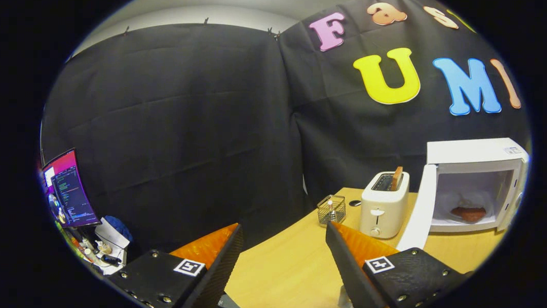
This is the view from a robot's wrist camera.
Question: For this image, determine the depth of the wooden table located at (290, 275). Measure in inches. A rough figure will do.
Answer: It's roughly 12 in from the lens.

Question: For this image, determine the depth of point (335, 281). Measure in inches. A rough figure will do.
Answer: It's roughly 10 in from the lens.

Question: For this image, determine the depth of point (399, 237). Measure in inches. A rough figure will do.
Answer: It's roughly 13 in from the lens.

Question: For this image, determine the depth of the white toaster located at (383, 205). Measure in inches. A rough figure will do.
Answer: It's roughly 13 in from the lens.

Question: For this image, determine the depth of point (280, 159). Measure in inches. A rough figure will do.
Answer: It's roughly 36 in from the lens.

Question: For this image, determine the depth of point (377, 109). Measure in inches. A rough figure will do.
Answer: It's roughly 26 in from the lens.

